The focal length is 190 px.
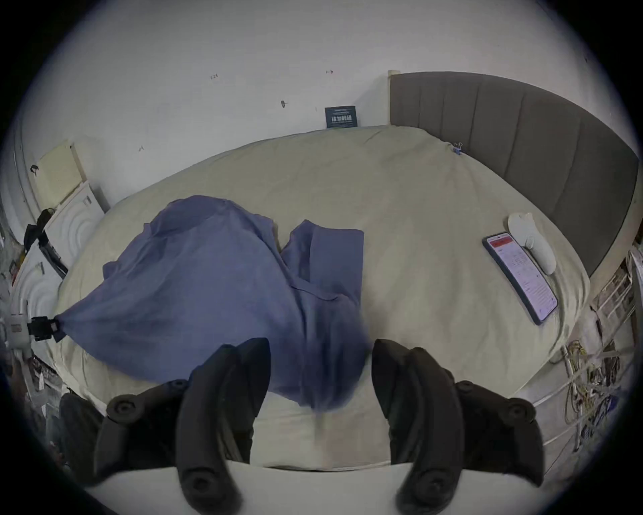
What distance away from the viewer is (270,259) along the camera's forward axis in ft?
0.80

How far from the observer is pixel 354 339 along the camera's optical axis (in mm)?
174

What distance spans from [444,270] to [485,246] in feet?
0.34

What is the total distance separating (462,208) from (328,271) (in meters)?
0.27

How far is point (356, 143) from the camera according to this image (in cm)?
54.0

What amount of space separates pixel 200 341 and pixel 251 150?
0.83 m

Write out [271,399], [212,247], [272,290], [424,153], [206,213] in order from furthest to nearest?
[424,153], [206,213], [212,247], [272,290], [271,399]

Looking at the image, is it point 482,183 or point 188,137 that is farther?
point 188,137

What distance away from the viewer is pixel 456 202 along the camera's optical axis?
11.19 inches

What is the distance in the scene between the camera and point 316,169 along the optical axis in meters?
0.42

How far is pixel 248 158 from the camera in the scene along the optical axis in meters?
0.64

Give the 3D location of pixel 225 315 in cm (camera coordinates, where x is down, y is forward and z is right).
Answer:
(7.3, 21.8, -12.4)

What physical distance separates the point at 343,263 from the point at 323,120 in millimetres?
1013

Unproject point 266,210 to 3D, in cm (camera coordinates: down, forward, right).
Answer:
(-8.6, 33.2, -10.1)

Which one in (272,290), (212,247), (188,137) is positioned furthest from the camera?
(188,137)

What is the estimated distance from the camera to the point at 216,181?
497 millimetres

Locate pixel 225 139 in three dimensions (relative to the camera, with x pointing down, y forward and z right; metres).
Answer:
(-0.669, 0.858, -0.547)

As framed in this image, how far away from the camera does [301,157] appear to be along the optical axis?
1.681 feet

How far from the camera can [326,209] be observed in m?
0.31

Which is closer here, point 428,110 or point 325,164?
point 325,164

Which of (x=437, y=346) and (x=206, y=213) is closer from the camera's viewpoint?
(x=437, y=346)

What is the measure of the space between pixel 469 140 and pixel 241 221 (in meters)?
0.64

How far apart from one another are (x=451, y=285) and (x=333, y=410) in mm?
190
